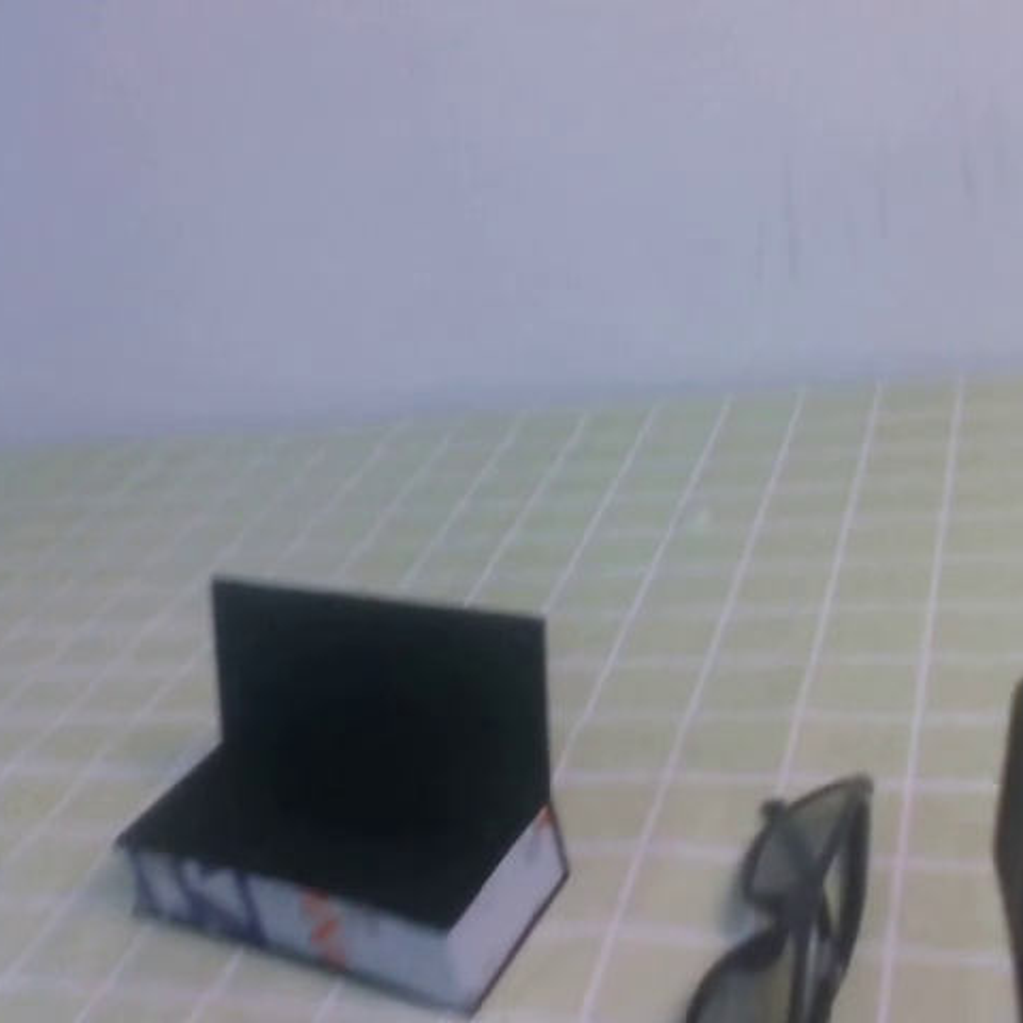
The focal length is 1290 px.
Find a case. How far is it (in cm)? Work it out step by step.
Location: (365, 810)
Edge pixels: (308, 961), (425, 603)
Apparent span = √((425 - 308)² + (961 - 603)²) = 377 px
Actual span ≈ 13.9 cm
Depth = focal length · actual span / apparent span = 1290 · 13.9 / 377 = 47.6 cm
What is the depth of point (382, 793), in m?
0.50
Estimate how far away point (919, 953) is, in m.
0.43
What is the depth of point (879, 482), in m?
0.71
